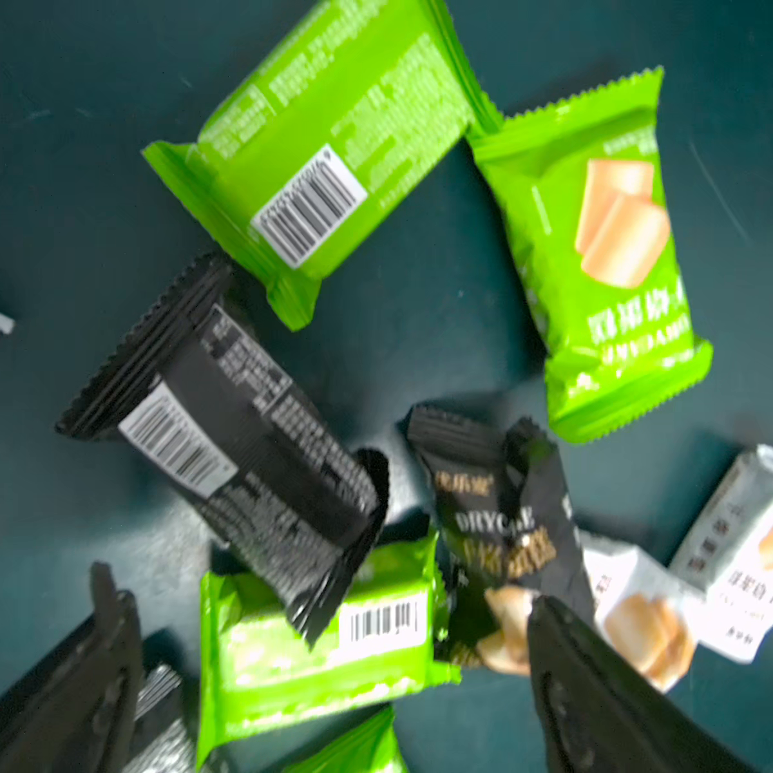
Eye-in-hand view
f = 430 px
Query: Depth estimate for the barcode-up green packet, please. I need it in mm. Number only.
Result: 120
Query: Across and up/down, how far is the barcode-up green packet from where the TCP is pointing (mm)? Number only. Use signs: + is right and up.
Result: -2, -28
